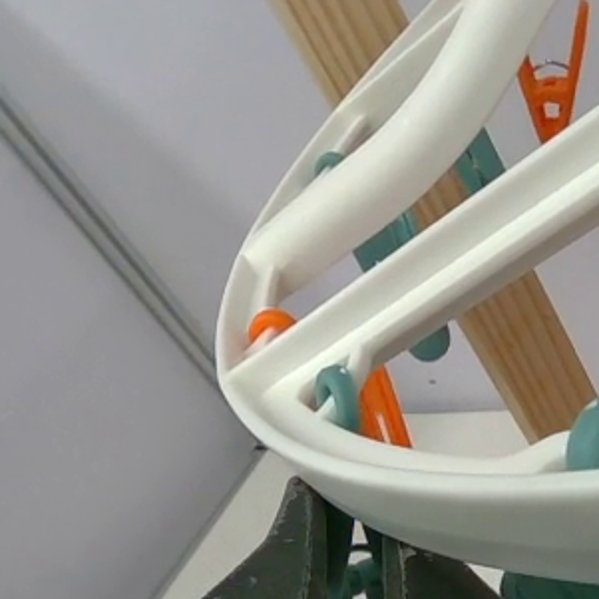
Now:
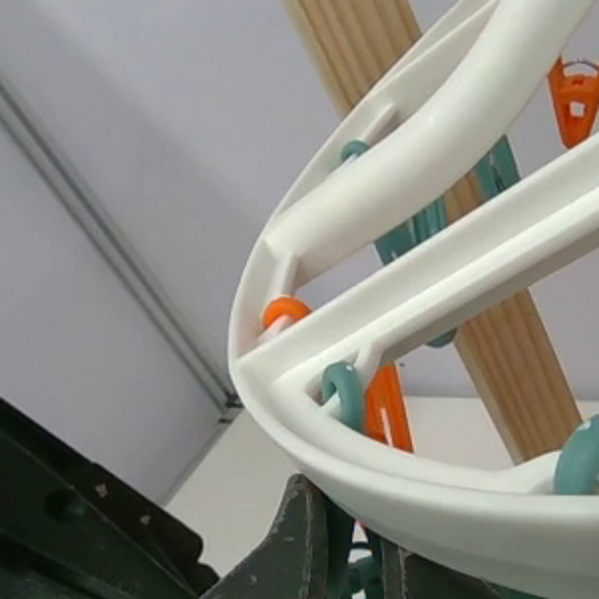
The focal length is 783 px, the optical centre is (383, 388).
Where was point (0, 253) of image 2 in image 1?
[33, 296]
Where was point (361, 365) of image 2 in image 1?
[353, 368]
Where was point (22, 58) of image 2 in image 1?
[45, 107]
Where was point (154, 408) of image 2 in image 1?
[189, 439]
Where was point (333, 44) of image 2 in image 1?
[335, 67]
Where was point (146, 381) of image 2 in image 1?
[180, 412]
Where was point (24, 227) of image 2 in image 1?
[55, 270]
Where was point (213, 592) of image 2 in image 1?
on the gripper
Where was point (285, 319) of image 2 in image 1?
moved
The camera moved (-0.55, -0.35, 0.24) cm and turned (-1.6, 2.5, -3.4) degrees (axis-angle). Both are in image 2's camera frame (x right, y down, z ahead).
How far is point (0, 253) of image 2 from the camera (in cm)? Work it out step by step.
In image 1: (33, 296)
Lens distortion: small
Without the rotation = (33, 296) rotated by (1.6, -2.5, 3.4) degrees = (-3, 249)
Parallax in y = 249 − 253 = -4 px, too small to triangulate
Depth ≈ 88.5 cm
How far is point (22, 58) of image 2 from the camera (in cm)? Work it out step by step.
In image 1: (45, 107)
Lens distortion: small
Without the rotation = (45, 107) rotated by (1.6, -2.5, 3.4) degrees = (18, 55)
Parallax in x = 18 − 22 = -4 px, too small to triangulate
Depth ≈ 82.4 cm
